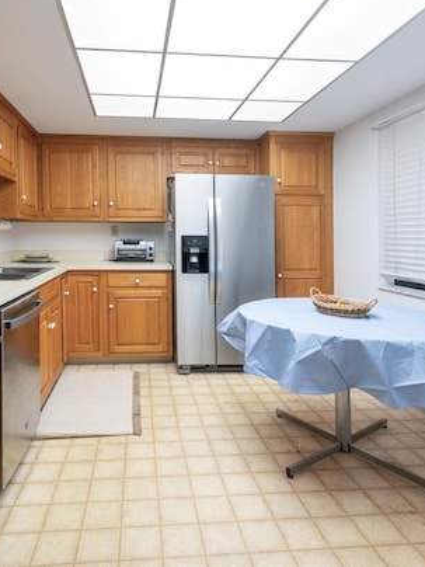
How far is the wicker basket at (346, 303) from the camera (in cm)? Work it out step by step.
Endpoints: (309, 291), (376, 304)
Real size ≈ 35.3 cm
Apparent size = √((376 − 309)² + (304 − 291)²) = 68 px
Focal length ≈ 360 px
Distance = focal length × real size ÷ apparent size = 360 × 35.3 ÷ 68 = 186.9 cm
